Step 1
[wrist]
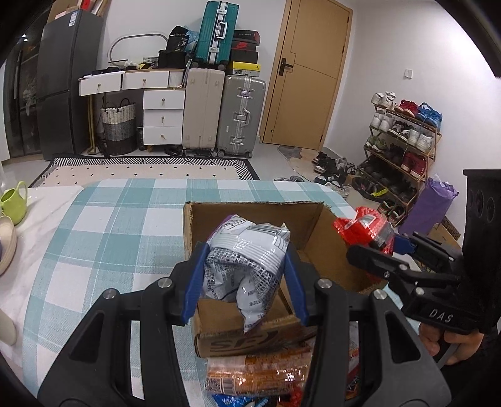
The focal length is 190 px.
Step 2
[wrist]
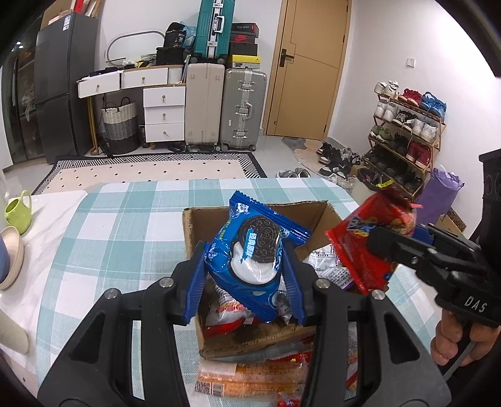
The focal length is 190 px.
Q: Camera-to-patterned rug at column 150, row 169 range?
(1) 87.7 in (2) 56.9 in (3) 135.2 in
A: 2
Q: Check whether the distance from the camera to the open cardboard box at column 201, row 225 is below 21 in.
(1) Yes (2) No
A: 1
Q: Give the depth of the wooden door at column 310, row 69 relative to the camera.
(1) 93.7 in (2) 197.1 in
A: 1
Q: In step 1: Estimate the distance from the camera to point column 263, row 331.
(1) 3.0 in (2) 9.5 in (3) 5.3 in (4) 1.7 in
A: 3
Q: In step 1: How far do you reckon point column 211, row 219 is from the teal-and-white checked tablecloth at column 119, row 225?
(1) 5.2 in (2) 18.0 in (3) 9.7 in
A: 3
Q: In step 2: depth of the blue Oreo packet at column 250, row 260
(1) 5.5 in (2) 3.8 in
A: 2
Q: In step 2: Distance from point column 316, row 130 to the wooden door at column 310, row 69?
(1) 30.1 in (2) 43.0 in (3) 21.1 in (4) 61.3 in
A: 2
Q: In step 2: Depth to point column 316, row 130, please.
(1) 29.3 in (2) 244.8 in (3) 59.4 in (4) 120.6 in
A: 4
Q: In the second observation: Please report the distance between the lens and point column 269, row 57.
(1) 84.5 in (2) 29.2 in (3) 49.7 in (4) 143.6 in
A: 1
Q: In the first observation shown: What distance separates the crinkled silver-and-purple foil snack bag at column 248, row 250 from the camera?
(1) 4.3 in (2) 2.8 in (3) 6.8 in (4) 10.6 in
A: 1
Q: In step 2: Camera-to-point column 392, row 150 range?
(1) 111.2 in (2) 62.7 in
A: 2
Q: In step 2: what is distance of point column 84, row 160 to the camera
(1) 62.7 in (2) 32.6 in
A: 1
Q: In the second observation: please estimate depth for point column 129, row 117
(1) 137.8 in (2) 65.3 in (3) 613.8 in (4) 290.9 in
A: 2
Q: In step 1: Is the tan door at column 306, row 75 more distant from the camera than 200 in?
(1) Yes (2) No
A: 2
